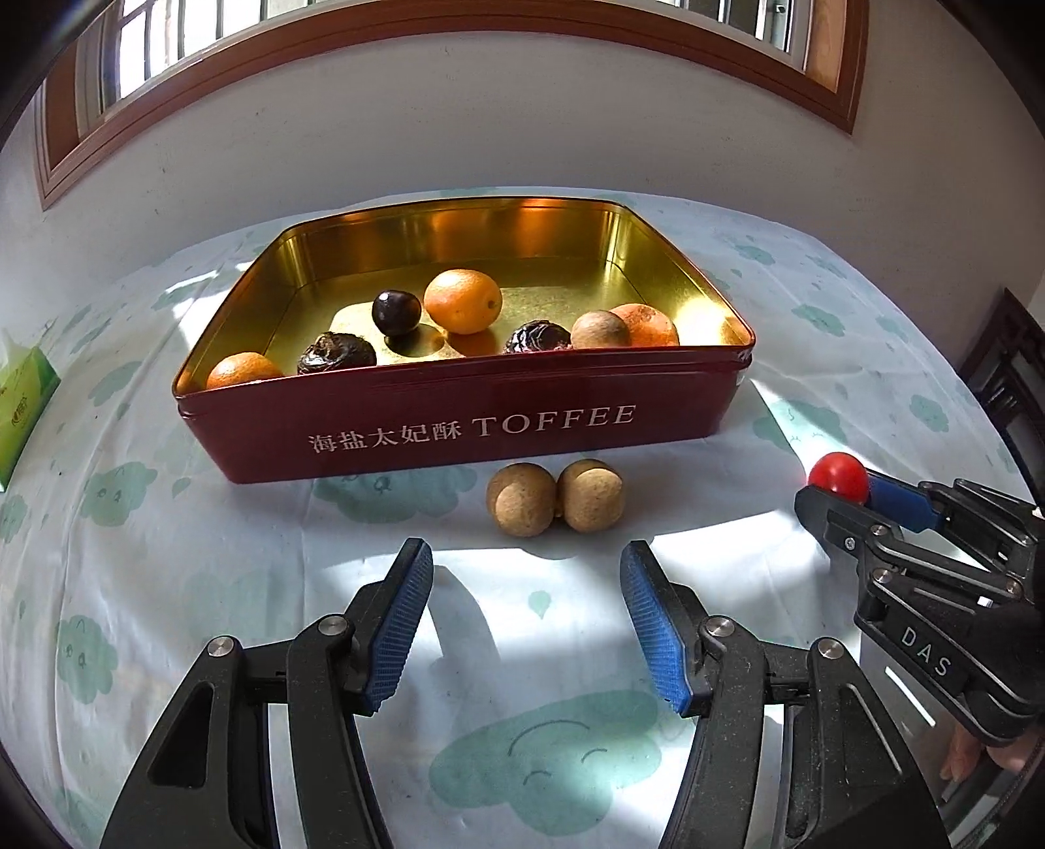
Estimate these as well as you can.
Would sliding the small dark fruit @ (542, 334) rightward in the image start closing the horizontal gap to the dark wrinkled fruit @ (332, 352)?
no
In pixel coordinates with the origin at the top-left and y increasing downward, which has the smaller y value: the small dark fruit @ (542, 334) or the brown round fruit @ (520, 494)?
the small dark fruit
Suppose you list the objects from nearest to farthest relative to the camera. Is the brown round fruit @ (520, 494) listed earlier than the large orange @ (462, 299)?
yes
If the small dark fruit @ (542, 334) had been mistakenly moved to exactly where the dark wrinkled fruit @ (332, 352) is, which way would it need to go back in the image, left or right?
right
If the photo were a map with north at the top, would the large orange @ (462, 299) be north of the brown round fruit @ (520, 494)?
yes
